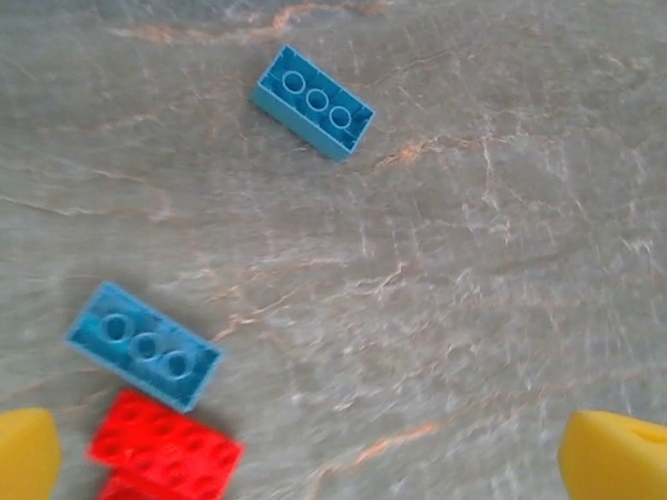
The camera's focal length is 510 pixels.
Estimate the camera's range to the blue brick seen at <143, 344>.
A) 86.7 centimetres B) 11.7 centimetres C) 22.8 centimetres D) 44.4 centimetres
C) 22.8 centimetres
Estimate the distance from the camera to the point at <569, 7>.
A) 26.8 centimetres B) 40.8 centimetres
B) 40.8 centimetres
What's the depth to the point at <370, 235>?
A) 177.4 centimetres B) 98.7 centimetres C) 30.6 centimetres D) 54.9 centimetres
C) 30.6 centimetres
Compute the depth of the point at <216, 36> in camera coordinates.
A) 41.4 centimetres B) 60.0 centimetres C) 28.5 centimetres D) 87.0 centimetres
C) 28.5 centimetres
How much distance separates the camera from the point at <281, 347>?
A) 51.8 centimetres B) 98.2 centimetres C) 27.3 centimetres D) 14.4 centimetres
C) 27.3 centimetres
